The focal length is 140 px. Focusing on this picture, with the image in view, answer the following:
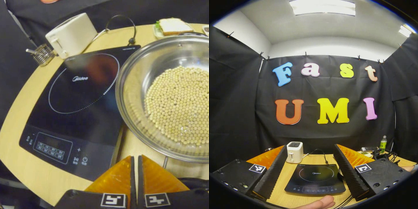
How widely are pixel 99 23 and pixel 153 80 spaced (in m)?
0.585

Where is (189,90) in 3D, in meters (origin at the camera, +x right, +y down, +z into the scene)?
(0.163, -0.032, 0.222)

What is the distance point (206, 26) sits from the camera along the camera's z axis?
1.084ft

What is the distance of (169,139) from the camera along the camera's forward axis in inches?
7.47

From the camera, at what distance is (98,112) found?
0.804 feet

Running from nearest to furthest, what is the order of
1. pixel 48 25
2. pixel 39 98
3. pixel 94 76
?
pixel 94 76
pixel 39 98
pixel 48 25

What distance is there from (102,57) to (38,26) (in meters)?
0.770

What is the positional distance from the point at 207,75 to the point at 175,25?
0.298 m

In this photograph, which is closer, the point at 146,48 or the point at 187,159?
the point at 187,159

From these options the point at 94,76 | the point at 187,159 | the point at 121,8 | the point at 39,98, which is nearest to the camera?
the point at 187,159

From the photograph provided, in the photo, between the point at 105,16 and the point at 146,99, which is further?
the point at 105,16

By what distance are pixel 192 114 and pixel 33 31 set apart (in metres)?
1.101

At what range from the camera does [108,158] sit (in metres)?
0.187

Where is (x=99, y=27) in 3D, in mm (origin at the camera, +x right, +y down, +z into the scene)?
(-55, -483, 645)

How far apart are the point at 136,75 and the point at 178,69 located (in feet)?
0.324

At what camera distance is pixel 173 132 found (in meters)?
0.194

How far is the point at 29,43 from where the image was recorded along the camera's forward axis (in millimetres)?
734

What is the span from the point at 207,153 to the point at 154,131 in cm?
9.6

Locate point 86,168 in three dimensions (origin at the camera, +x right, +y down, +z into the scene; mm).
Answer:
(-34, 113, 191)

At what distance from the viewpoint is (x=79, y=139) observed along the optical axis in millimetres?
227

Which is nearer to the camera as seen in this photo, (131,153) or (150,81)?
(131,153)

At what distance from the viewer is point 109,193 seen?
75mm

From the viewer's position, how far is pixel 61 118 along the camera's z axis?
0.907ft
